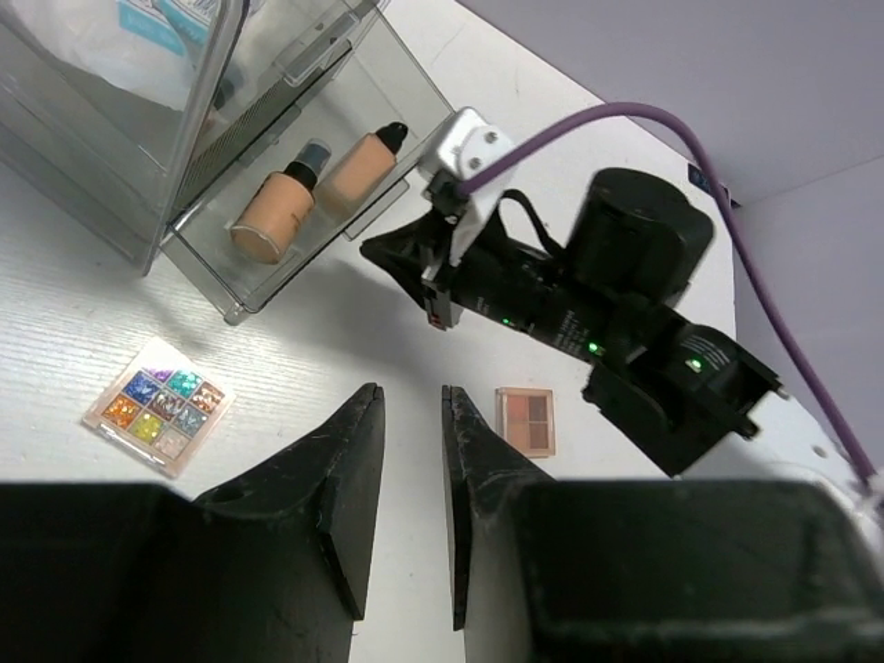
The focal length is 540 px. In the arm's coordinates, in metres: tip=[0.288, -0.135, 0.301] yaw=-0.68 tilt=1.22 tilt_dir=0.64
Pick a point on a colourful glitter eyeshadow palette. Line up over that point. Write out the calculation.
Colourful glitter eyeshadow palette: pixel (160, 408)
Spot straight below the gripper: (191, 444)
Gap right in the picture ≈ -0.022 m
Gap up in the picture ≈ 0.023 m
Picture right, in the arm's axes = (cos(yaw), sin(yaw)) = (cos(-0.68), sin(-0.68)) = (0.778, -0.629)
Picture up, in the arm's axes = (-sin(yaw), cos(yaw)) = (0.629, 0.778)
Move = gap right * picture right + gap up * picture up = -0.022 * (0.778, -0.629) + 0.023 * (0.629, 0.778) = (-0.003, 0.032) m
Target = tip + move = (0.288, -0.135) + (-0.003, 0.032) = (0.285, -0.103) m
Distance to move = sqrt((-0.003)^2 + 0.032^2) = 0.032 m
Lined up before the move (within 0.02 m)? 0.032 >= 0.02, so no
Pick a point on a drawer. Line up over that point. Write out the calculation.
Drawer: pixel (351, 83)
Spot straight below the gripper: (191, 444)
Gap right in the picture ≈ 0.099 m
Gap up in the picture ≈ 0.334 m
Picture right, in the arm's axes = (cos(yaw), sin(yaw)) = (cos(-0.68), sin(-0.68)) = (0.778, -0.629)
Picture up, in the arm's axes = (-sin(yaw), cos(yaw)) = (0.629, 0.778)
Move = gap right * picture right + gap up * picture up = 0.099 * (0.778, -0.629) + 0.334 * (0.629, 0.778) = (0.287, 0.198) m
Target = tip + move = (0.288, -0.135) + (0.287, 0.198) = (0.575, 0.063) m
Distance to move = sqrt(0.287^2 + 0.198^2) = 0.349 m
Lined up before the move (within 0.02 m)? 0.349 >= 0.02, so no
